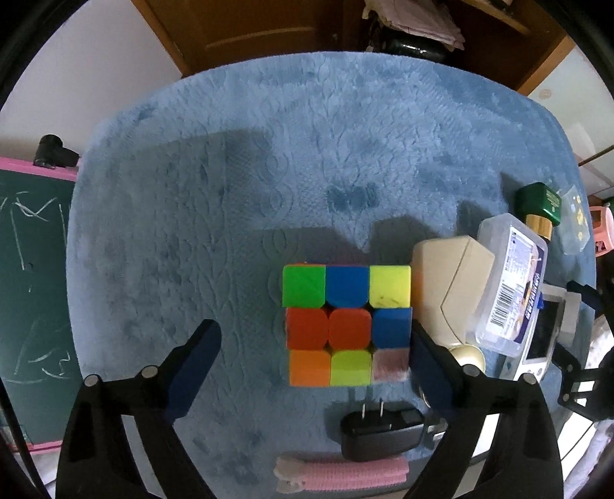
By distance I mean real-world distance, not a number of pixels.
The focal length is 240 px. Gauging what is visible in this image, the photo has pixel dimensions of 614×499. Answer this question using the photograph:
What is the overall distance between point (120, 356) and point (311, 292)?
197 mm

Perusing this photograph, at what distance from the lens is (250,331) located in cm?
14.6

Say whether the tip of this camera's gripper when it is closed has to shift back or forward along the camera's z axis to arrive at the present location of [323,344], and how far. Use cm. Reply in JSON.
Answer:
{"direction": "back", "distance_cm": 3.9}

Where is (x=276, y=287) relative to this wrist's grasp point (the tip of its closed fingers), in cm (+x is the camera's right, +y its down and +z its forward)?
(-1.9, -1.6, 1.6)

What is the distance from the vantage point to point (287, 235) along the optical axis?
14.8 centimetres

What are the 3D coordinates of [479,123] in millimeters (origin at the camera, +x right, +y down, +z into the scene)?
(155, -120, 144)

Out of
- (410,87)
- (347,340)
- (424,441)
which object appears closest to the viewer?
(347,340)

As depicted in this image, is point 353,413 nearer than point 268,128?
Yes

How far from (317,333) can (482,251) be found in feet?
0.31

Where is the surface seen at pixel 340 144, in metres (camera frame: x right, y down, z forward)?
(0.023, -0.078, 0.150)

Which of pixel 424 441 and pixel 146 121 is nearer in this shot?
pixel 424 441

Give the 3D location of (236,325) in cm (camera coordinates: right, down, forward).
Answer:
(-4.7, 4.5, 14.6)

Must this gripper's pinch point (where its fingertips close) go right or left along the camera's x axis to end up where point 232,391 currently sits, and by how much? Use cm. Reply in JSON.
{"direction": "left", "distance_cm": 5.3}

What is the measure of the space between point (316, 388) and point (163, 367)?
106mm

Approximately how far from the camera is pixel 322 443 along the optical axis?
136mm

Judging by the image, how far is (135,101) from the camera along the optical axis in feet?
0.56

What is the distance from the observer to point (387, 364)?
90 millimetres

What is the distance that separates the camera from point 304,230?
0.485 ft

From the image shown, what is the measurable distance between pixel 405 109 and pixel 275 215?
0.13m

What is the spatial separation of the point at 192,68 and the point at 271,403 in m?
1.39

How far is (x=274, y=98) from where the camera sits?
157mm

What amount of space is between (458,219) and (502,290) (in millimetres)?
60

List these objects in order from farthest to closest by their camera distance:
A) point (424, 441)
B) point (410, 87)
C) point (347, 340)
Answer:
point (410, 87)
point (424, 441)
point (347, 340)

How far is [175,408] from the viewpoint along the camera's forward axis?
58 millimetres

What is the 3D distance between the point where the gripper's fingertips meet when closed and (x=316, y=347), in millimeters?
39

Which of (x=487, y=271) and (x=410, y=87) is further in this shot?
(x=410, y=87)

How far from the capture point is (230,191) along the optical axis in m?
0.15
